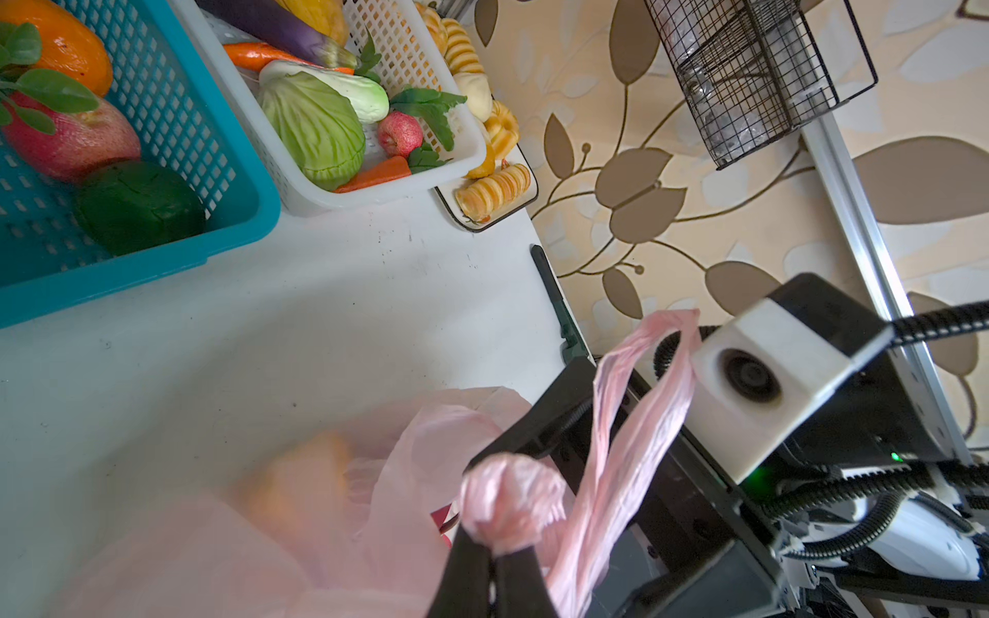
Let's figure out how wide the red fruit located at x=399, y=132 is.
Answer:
5.2 cm
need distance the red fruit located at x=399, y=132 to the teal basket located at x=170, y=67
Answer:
21.8 cm
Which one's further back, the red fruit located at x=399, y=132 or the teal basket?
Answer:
the red fruit
